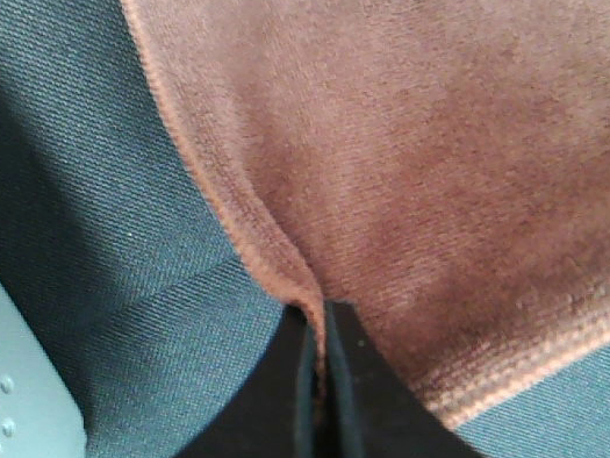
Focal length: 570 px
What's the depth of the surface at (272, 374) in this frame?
Approximately 8.9 cm.
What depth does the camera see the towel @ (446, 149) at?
Around 19.4 cm.
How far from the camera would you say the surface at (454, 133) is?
It's about 19.6 cm away.
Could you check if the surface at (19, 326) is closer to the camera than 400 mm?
Yes
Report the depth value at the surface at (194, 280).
Estimated at 23.2 cm.
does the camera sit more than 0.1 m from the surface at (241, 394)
No
